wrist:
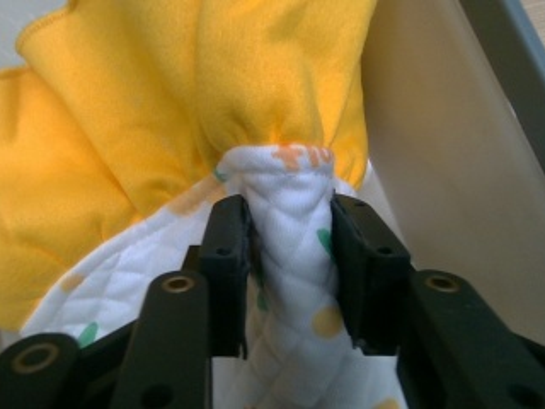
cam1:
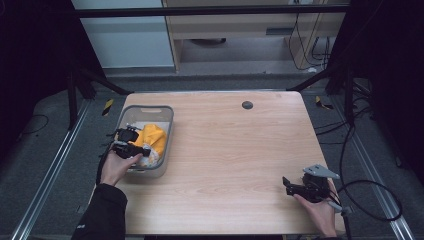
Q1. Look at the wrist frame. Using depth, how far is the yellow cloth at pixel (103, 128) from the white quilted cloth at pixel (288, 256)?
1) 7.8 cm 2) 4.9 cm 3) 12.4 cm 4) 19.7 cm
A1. 1

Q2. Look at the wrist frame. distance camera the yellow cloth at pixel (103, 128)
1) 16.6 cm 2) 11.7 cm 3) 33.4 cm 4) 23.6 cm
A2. 2

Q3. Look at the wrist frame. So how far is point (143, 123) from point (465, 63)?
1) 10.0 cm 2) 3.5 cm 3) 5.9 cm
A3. 1

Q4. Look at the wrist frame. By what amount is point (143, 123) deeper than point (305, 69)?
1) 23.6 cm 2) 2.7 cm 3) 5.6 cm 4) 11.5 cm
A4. 2

